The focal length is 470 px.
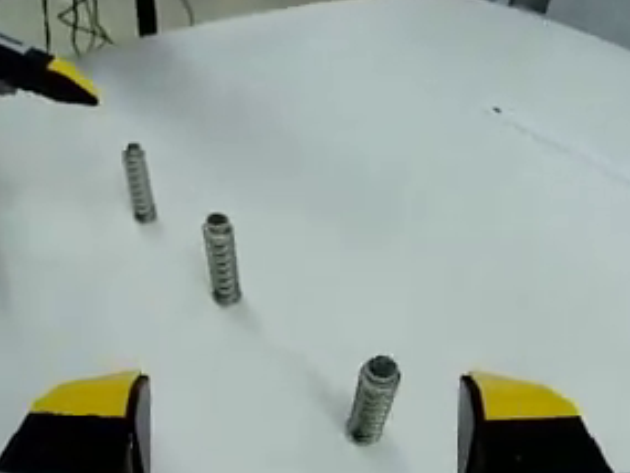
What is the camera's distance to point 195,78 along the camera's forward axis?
53.1 centimetres

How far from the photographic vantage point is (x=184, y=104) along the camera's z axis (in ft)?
1.540

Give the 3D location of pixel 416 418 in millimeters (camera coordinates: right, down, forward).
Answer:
(49, 88, 211)

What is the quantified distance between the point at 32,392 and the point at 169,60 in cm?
50.1

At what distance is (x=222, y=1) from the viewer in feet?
12.653

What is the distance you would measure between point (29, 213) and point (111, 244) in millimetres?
88

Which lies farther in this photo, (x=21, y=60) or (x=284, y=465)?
(x=21, y=60)

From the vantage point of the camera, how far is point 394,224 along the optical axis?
0.327m

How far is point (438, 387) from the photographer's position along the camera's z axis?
0.224m

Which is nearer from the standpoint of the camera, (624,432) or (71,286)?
(624,432)

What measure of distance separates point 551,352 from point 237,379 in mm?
172

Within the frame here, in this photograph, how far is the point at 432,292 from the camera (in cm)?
27.6

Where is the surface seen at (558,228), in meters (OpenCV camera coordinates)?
(0.187, -0.001, 0.328)

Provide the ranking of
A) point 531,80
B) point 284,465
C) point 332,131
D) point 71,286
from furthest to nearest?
point 531,80 → point 332,131 → point 71,286 → point 284,465

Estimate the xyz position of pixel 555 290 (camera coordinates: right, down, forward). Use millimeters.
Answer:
(156, 39, 276)

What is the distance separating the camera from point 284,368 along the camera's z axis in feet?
0.762

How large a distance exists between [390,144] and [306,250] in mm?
165

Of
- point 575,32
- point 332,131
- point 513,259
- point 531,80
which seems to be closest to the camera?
point 513,259

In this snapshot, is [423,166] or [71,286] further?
[423,166]

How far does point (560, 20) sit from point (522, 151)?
79.9 cm

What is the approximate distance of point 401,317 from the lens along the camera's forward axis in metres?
0.261

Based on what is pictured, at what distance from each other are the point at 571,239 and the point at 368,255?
0.526 feet

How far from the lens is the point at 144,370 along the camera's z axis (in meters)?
0.224
